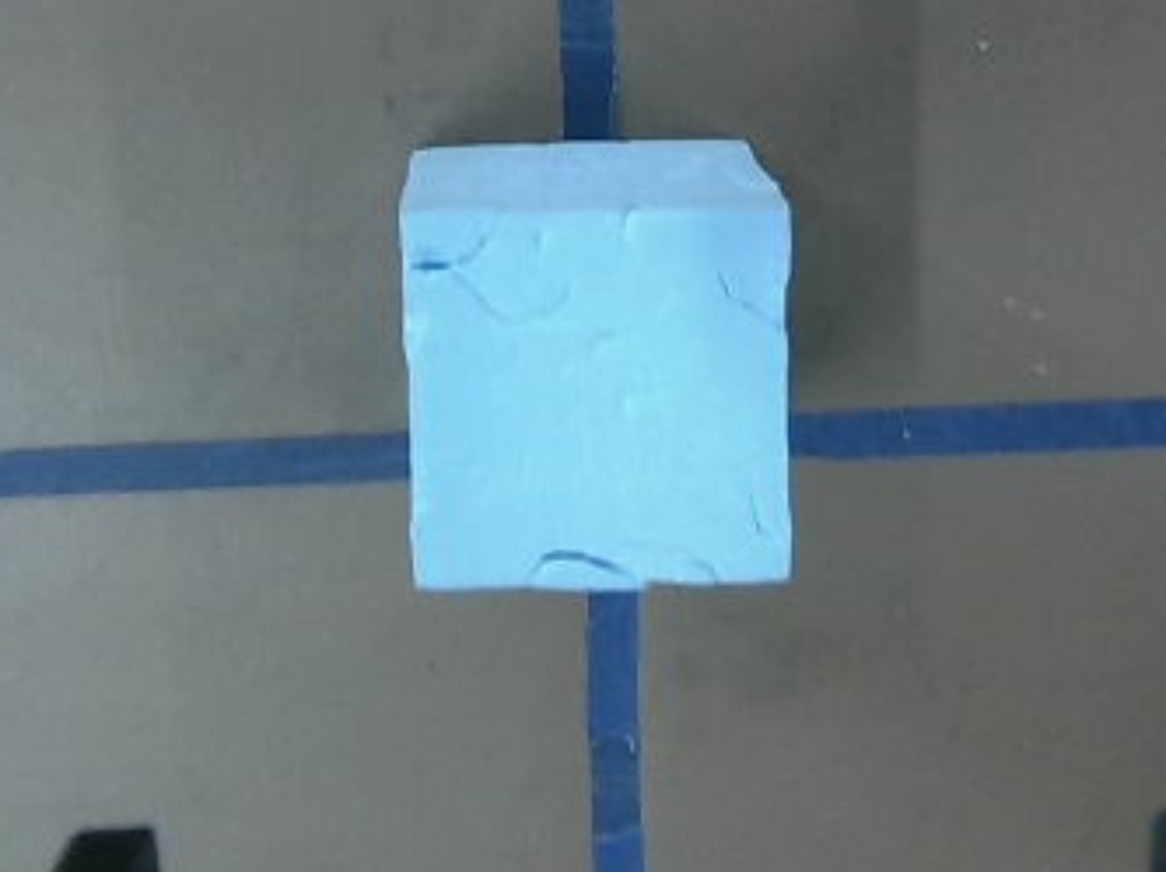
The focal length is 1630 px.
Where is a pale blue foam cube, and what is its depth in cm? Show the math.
Pixel: (593, 285)
Edge pixels: (407, 364), (786, 364)
Apparent size = 786 - 407 = 379 px
Actual size ≈ 5.7 cm
Depth = focal length · actual size / apparent size = 1630 · 5.7 / 379 = 24.5 cm
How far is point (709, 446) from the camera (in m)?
0.25
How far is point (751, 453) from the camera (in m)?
0.25
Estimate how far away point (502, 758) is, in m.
0.33
